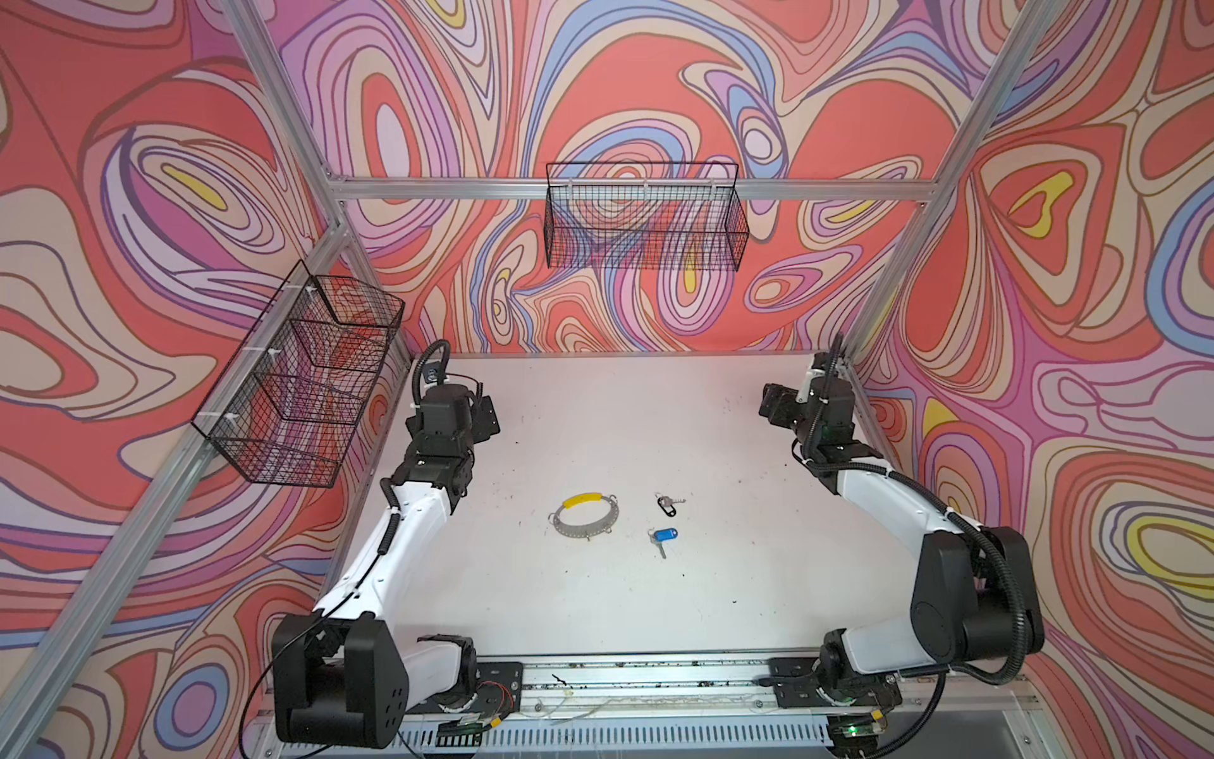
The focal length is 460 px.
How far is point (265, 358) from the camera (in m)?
0.703
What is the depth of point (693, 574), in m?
0.864
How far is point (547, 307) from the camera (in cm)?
117.2
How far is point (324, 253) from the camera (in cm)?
88.5
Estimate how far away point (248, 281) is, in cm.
73.2
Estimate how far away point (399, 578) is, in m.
0.468
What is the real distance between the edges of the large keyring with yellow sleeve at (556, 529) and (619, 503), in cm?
13.6
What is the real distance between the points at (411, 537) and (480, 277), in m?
0.760
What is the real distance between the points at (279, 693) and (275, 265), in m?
0.683
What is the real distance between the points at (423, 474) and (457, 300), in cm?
68.6
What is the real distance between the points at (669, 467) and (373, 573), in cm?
66.8
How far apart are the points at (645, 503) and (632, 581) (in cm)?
16.2
